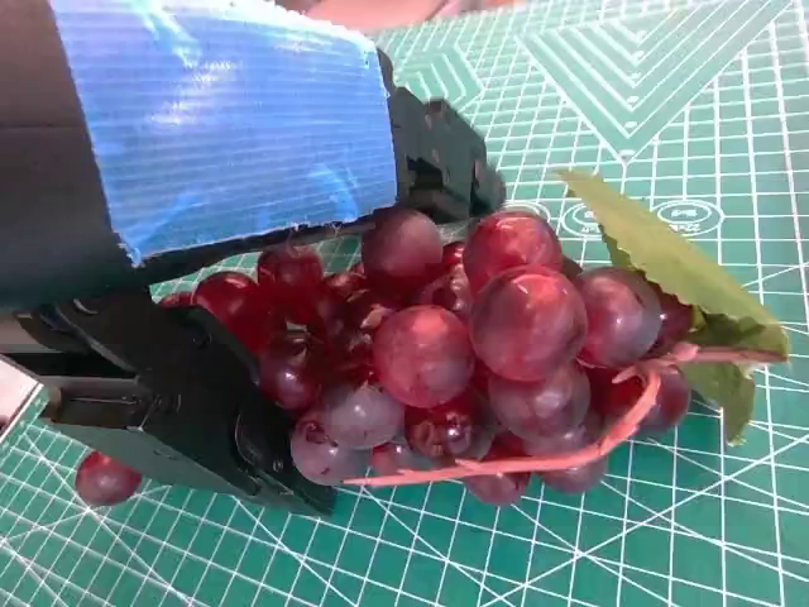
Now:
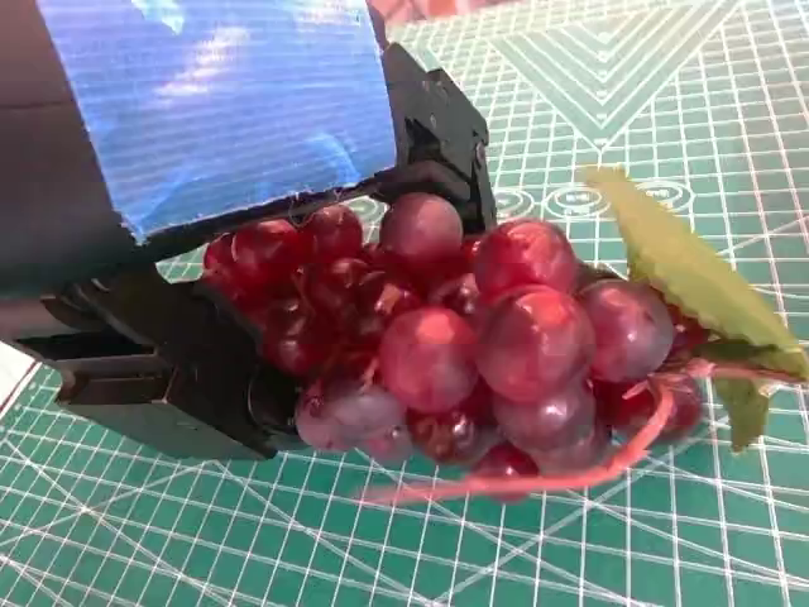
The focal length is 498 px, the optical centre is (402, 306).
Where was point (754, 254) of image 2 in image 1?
[786, 287]
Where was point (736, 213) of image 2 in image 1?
[769, 239]
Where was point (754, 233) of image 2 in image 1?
[788, 263]
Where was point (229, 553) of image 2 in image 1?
[216, 570]
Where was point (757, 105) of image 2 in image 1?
[804, 116]
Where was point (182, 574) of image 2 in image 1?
[171, 587]
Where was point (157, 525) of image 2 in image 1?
[152, 534]
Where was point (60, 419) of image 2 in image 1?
hidden
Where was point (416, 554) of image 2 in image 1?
[397, 590]
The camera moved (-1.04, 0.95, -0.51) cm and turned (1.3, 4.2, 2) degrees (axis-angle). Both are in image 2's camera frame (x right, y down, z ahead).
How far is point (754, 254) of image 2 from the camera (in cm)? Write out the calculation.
Same point in image 1: (786, 287)
Lens distortion: small
Without the rotation = (786, 287) rotated by (-1.3, -4.2, -2) degrees = (730, 287)
Parallax in y = 287 - 254 = 33 px
Pixels from centre = 287 - 306 = -19 px
Depth = (focal length · move down - pixels from centre · move ahead) / parallax = (498 · 0.95 - (-19) · (-0.51)) / 33 = (473.1 - 9.69) / 33 = 463.41 / 33 = 14.0 cm
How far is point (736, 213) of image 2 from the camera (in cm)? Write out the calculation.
Same point in image 1: (769, 239)
Lens distortion: small
Without the rotation = (769, 239) rotated by (-1.3, -4.2, -2) degrees = (712, 242)
Parallax in y = 242 - 213 = 29 px
Pixels from centre = 242 - 306 = -64 px
Depth = (focal length · move down - pixels from centre · move ahead) / parallax = (498 · 0.95 - (-64) · (-0.51)) / 29 = (473.1 - 32.64) / 29 = 440.46 / 29 = 15.2 cm
